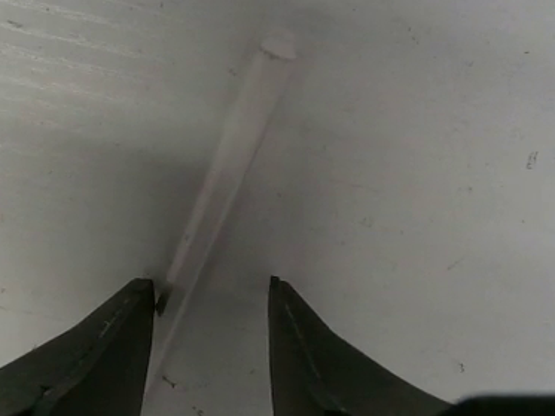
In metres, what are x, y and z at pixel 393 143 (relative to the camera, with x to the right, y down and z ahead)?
(0.026, -0.015, 0.136)

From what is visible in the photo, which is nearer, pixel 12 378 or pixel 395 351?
pixel 12 378

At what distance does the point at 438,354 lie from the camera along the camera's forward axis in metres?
0.170

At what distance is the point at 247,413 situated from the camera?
175mm

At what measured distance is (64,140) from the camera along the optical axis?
0.128 m

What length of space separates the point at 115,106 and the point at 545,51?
0.303ft

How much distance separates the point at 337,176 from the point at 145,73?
49 millimetres

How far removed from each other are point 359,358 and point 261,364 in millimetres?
76

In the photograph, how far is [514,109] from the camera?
13.4 centimetres

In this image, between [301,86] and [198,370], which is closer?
[301,86]

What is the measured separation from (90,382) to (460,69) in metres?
0.098

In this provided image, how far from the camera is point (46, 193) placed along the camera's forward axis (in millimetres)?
133

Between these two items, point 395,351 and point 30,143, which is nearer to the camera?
point 30,143

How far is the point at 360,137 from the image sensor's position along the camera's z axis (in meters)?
0.134

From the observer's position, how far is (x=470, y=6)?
0.122 meters

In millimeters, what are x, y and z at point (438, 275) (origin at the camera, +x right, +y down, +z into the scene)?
(42, 18, 156)

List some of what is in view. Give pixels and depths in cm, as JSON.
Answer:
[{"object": "table", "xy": [500, 42], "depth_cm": 12.6}, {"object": "thin pale chopstick", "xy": [231, 170], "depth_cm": 13.5}]

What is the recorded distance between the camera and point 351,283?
0.154m
